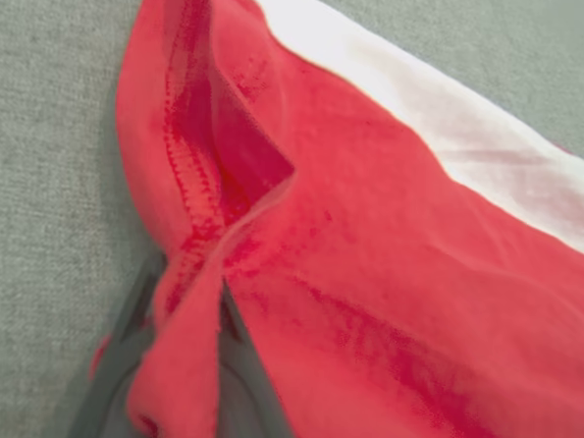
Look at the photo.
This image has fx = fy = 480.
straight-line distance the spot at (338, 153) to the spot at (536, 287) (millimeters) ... 69
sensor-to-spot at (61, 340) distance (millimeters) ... 93
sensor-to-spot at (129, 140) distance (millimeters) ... 113
